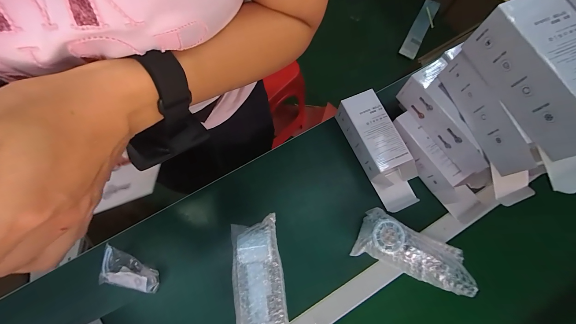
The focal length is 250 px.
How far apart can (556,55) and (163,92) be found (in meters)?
0.400

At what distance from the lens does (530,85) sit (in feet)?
0.967

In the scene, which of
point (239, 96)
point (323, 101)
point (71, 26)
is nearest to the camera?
point (71, 26)

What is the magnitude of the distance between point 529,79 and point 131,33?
0.402 meters

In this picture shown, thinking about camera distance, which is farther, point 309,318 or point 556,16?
point 309,318

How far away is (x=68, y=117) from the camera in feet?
0.453

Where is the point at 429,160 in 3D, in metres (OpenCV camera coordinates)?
(0.265, -0.002, 0.471)

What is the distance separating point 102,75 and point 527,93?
43.2cm

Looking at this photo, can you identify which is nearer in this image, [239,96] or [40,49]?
[40,49]

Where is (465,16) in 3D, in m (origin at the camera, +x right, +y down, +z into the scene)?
(0.866, -0.714, 1.225)

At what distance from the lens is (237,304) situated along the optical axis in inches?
15.87

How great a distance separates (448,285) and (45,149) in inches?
20.58

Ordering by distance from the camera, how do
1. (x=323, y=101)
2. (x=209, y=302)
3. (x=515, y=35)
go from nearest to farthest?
(x=515, y=35) → (x=209, y=302) → (x=323, y=101)

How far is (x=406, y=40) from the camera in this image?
1.586 m

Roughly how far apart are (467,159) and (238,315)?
1.507 ft

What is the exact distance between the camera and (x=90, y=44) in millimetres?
152

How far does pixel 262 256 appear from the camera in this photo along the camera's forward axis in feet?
1.368

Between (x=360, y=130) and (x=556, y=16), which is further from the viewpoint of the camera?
(x=360, y=130)

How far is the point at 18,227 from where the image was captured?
12.2cm

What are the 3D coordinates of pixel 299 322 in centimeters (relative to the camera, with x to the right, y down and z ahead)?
(2.0, 28.1, 43.9)

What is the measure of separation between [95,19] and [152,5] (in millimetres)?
31

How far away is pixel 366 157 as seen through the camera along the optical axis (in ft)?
1.588

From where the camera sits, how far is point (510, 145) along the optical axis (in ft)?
1.129
